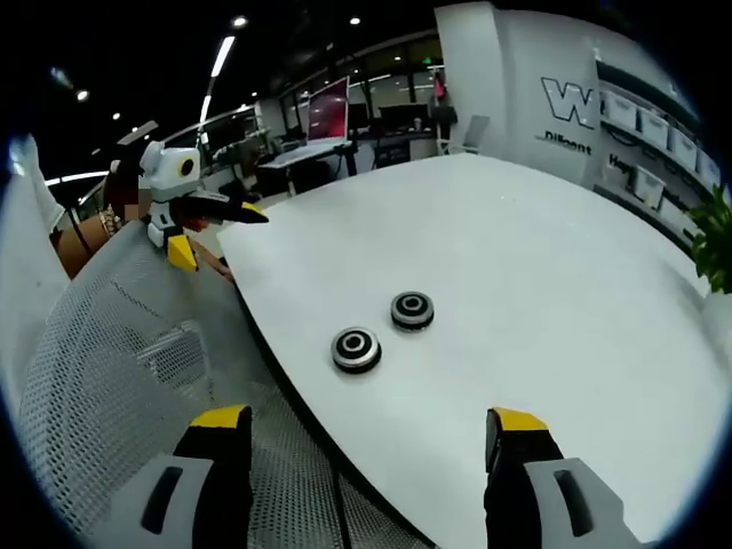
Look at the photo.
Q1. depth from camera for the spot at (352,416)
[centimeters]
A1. 17.3 centimeters.

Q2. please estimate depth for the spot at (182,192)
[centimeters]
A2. 22.6 centimeters.

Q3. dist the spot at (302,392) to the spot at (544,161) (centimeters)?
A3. 217.7 centimeters.

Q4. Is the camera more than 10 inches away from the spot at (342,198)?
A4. Yep.

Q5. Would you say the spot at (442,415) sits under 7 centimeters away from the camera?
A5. Nope.

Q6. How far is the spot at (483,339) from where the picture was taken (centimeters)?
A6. 21.2 centimeters.

